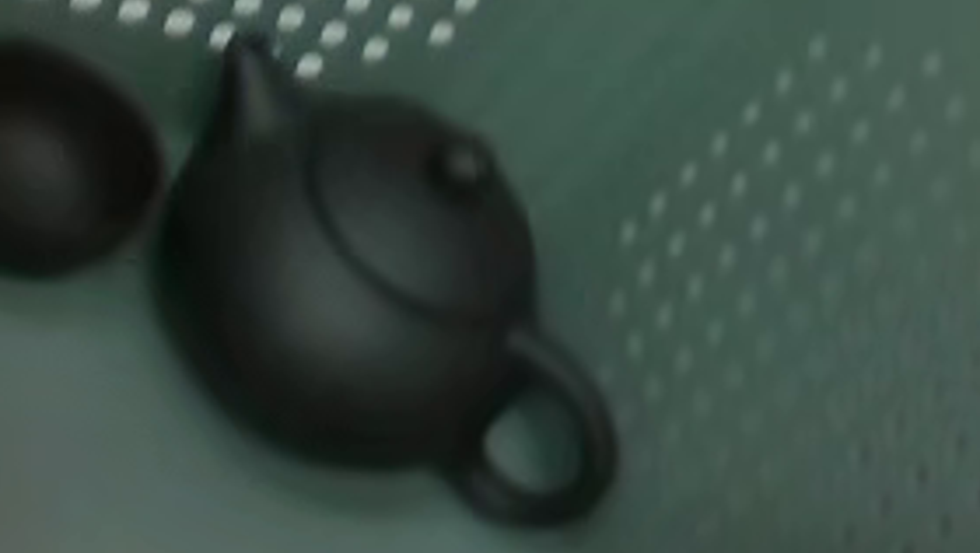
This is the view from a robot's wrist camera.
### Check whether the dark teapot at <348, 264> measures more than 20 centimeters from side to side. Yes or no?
no

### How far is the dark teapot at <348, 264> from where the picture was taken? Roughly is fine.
39 centimeters

